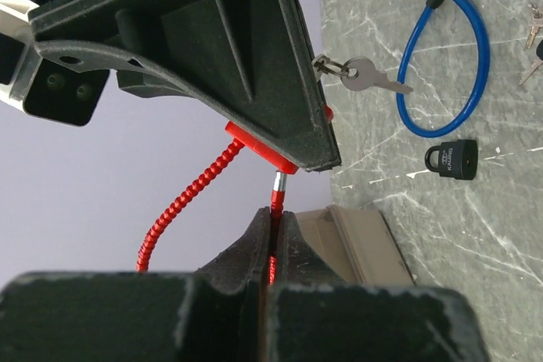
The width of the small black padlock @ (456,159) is 5 centimeters.
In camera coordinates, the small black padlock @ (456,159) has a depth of 47 centimeters.
